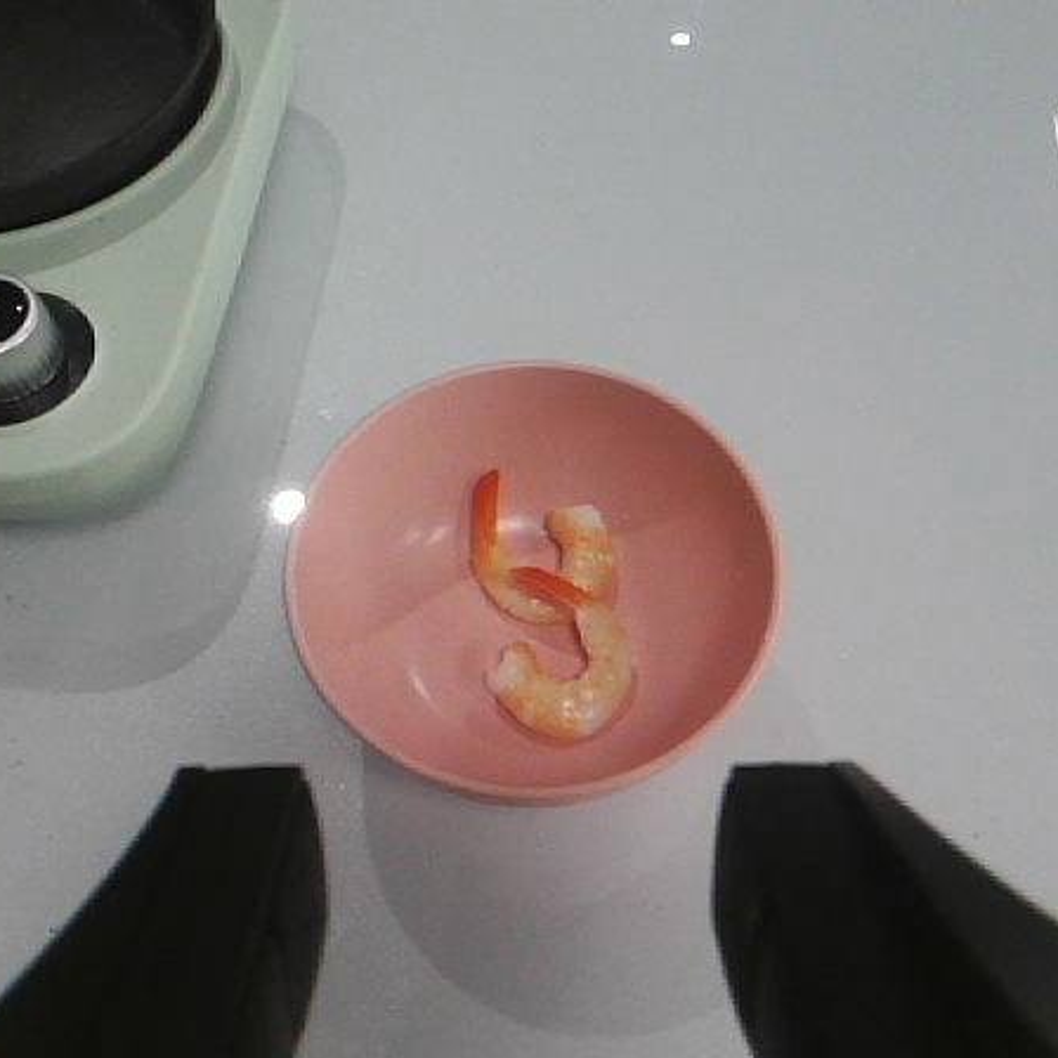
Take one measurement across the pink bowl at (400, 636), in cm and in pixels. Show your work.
True size ≈ 13.4 cm
Edge pixels: (286, 580), (778, 580)
Size in the image = 778 - 286 = 492 px
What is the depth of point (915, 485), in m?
0.40
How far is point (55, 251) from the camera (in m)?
0.38
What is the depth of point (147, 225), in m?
0.38
